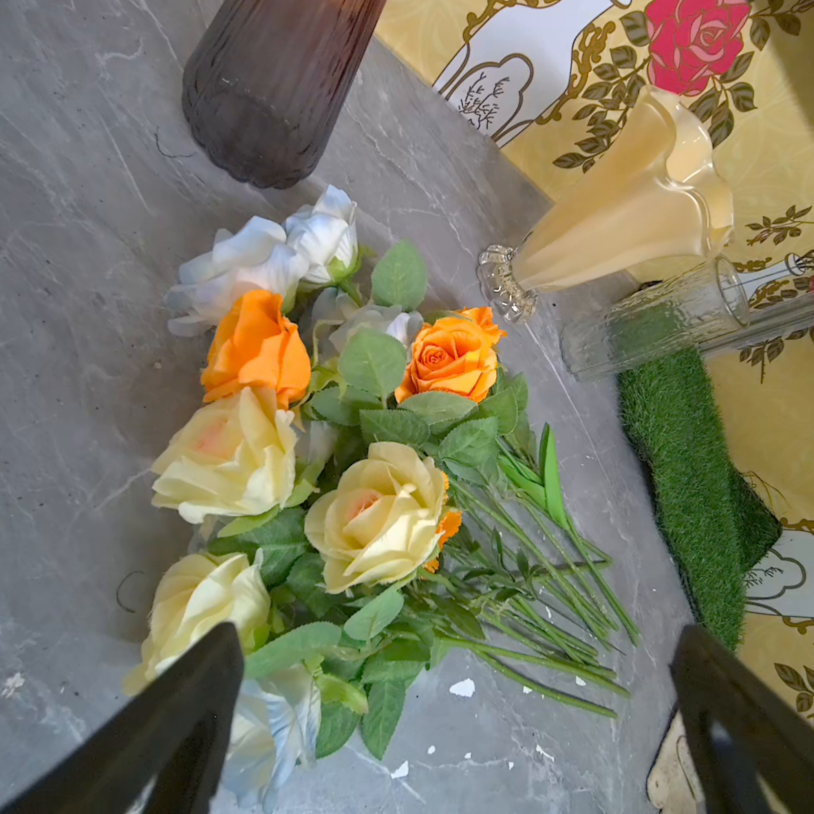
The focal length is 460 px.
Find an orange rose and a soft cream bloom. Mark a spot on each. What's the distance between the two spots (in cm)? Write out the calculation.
Orange rose: pixel (256, 354), depth: about 25.5 cm
Soft cream bloom: pixel (224, 468), depth: about 22.1 cm
Gap in the image plane: about 5.4 cm
Depth gap = 25.5 - 22.1 = 3.4 cm
Total distance = sqrt(gap in the image plane^2 + depth gap^2) = sqrt(5.4^2 + 3.4^2) = 6.4 cm
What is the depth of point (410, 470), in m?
0.264
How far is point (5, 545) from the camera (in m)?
0.228
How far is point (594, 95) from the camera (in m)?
0.582
